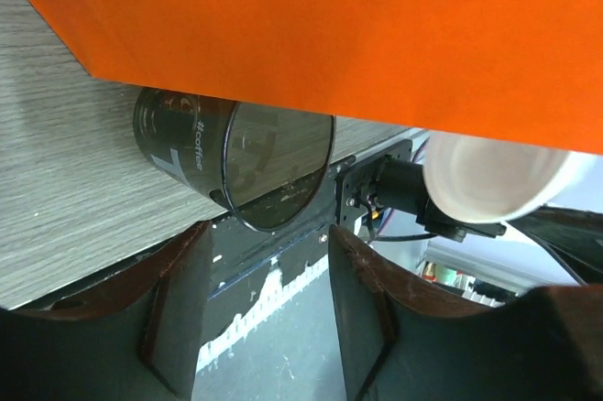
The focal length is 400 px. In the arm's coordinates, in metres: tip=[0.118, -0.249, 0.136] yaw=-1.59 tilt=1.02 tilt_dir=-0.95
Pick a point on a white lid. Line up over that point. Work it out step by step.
White lid: at (493, 178)
Where the gripper would land: (94, 172)
Gap right in the image ≈ 0.103 m
Gap up in the image ≈ 0.006 m
Image right, in the arm's axes = (cos(yaw), sin(yaw)) = (cos(-1.59), sin(-1.59)) = (-0.019, -1.000)
Image up, in the arm's axes = (-sin(yaw), cos(yaw)) = (1.000, -0.019)
Move = gap right × image right + gap up × image up = 0.103 × (-0.019, -1.000) + 0.006 × (1.000, -0.019) = (0.004, -0.103) m
Goal = tip + move = (0.118, -0.249) + (0.004, -0.103) = (0.122, -0.352) m
Length of the move = √(0.004² + (-0.103)²) = 0.103 m
Lined up before moving (within 0.02 m)? 0.103 ≥ 0.02, so no
